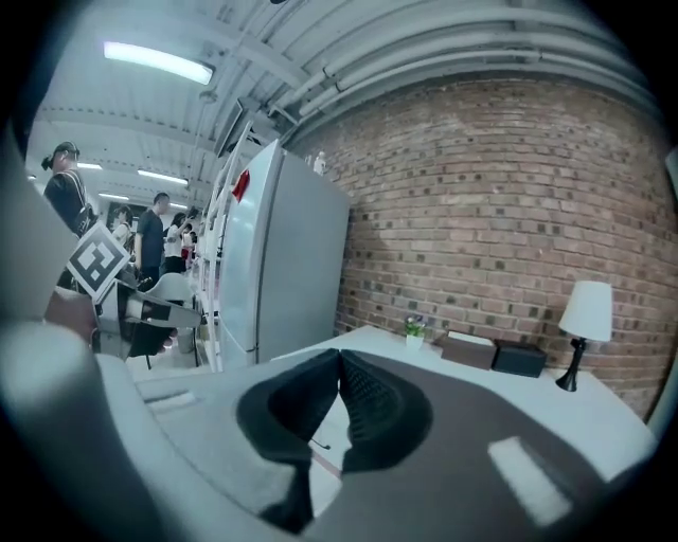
Query: Is the distance from the camera to point x=309, y=236 greater than the distance to point x=386, y=278? Return JSON.
Result: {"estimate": false}
Query: Is the distance from the camera to point x=360, y=399 greater than the distance to point x=463, y=325? Return JSON.
Result: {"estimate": false}
Query: Is the distance from the camera to point x=329, y=318 greater than the distance to point x=296, y=212? Return JSON.
Result: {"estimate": true}
Query: If you measured straight from point x=309, y=236 to point x=360, y=399 with a ruler, what would you get (metres)? Roughly is fine. Return JSON.
Result: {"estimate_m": 0.73}
Query: For this image, determine the depth of point x=229, y=142. [metres] Roughly is fine. Return JSON.
Result: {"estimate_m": 1.69}
